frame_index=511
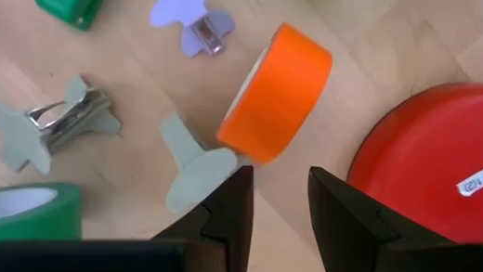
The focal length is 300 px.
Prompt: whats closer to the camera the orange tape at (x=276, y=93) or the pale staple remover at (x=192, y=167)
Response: orange tape

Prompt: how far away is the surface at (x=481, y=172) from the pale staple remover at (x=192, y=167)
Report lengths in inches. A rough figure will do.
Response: 6

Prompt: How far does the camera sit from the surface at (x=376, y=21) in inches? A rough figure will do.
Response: 7

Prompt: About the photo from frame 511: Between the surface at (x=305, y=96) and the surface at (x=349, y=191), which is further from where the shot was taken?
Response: surface at (x=305, y=96)

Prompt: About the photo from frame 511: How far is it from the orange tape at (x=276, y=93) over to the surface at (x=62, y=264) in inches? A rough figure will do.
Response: 4

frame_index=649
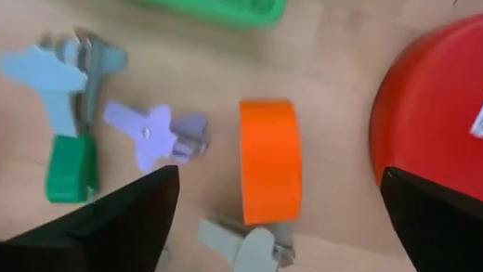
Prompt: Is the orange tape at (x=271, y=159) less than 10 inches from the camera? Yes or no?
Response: yes

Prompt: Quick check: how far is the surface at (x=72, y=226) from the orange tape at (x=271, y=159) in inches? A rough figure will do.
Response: 3

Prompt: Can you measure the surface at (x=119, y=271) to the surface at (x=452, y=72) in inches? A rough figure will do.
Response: 7

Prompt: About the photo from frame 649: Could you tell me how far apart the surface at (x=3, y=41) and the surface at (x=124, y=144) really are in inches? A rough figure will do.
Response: 4

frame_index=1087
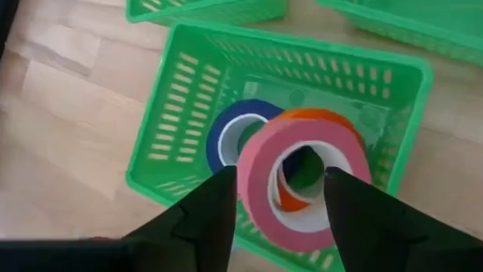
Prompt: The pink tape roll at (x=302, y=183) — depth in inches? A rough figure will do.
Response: 8

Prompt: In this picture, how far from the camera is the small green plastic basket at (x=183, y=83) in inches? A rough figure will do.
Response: 8

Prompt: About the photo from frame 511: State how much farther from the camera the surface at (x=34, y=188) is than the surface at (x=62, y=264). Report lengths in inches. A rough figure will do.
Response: 5

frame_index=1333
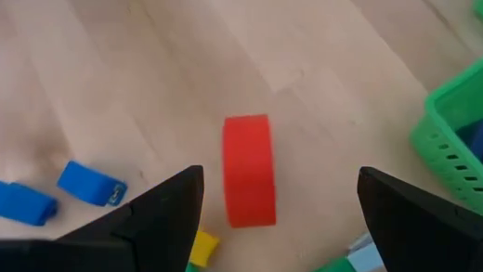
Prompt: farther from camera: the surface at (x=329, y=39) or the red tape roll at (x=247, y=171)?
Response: surface at (x=329, y=39)

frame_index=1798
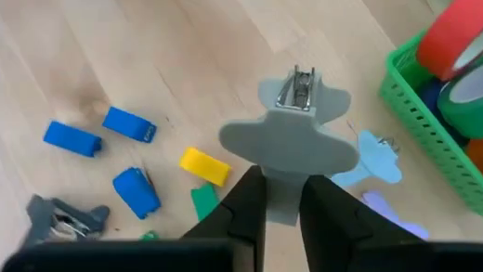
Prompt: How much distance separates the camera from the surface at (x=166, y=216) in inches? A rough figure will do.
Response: 10

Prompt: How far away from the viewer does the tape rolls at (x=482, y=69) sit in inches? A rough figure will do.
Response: 8

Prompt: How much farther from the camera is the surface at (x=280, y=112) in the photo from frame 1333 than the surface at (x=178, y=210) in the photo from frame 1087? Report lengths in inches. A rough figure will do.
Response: 5

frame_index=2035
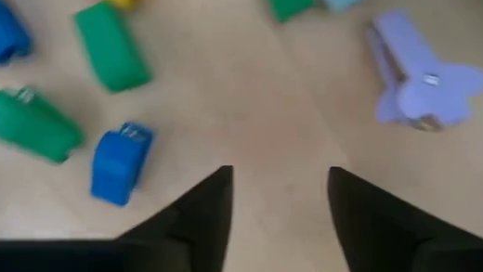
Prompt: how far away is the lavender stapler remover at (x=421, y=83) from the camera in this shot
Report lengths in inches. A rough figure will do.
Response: 4

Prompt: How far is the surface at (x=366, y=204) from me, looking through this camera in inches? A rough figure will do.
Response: 3

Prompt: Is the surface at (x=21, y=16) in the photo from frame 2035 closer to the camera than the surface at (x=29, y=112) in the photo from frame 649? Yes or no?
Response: yes

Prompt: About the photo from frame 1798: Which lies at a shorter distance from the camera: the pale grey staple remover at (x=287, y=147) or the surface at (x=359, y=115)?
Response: pale grey staple remover at (x=287, y=147)

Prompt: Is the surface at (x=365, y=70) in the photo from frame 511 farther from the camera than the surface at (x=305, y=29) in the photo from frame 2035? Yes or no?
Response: yes

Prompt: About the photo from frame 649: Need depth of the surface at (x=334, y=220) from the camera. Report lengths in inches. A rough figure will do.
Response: 7

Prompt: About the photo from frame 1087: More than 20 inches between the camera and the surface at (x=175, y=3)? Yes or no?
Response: no

